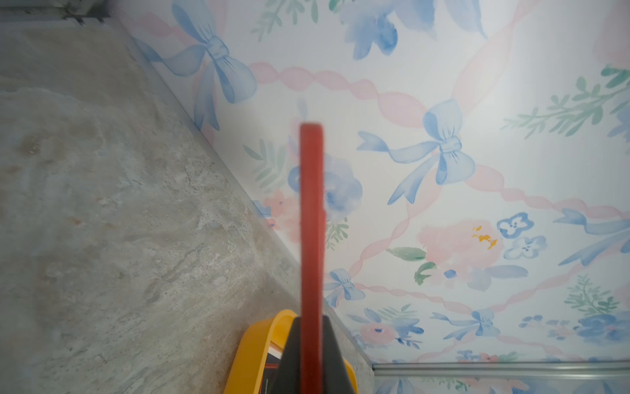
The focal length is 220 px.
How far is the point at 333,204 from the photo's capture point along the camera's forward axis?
45.6cm

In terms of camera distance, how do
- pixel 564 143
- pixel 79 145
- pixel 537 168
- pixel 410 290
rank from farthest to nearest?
1. pixel 410 290
2. pixel 537 168
3. pixel 564 143
4. pixel 79 145

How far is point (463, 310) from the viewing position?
2.000 feet

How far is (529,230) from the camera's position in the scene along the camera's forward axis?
42.9 cm

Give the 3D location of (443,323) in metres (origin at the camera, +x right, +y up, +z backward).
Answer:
(0.399, -0.342, -0.658)

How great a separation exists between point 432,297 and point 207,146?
645 millimetres

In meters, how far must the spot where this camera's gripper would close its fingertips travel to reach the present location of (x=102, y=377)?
0.23

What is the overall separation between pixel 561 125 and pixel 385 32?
28.5cm

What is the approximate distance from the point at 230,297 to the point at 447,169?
40.8cm

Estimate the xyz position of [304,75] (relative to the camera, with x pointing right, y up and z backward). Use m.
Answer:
(-0.008, 0.173, -0.324)

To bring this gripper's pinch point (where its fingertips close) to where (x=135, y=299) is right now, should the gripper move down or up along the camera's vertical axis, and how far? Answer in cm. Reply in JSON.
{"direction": "down", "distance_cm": 4.7}

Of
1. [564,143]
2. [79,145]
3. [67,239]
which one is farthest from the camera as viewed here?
[564,143]

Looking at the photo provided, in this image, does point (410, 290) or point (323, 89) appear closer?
point (323, 89)

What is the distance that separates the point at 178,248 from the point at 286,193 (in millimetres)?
217

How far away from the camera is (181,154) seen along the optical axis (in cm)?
33.2

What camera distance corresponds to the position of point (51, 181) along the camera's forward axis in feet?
0.66

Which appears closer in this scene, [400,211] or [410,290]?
[400,211]

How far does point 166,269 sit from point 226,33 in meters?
0.30

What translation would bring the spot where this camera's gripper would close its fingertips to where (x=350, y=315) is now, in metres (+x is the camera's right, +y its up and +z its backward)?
(0.126, -0.291, -0.604)

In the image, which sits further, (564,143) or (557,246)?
(557,246)

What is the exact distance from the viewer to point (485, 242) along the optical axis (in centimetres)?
46.1

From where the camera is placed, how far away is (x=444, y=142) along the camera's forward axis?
0.35 m

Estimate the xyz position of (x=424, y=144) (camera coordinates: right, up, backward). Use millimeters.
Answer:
(186, 86, -359)

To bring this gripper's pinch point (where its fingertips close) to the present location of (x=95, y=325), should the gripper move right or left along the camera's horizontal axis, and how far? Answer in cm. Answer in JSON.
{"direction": "left", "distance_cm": 19.8}

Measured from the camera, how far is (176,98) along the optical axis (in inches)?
14.43

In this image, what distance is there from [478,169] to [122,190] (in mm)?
511

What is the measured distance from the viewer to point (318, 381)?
0.07 m
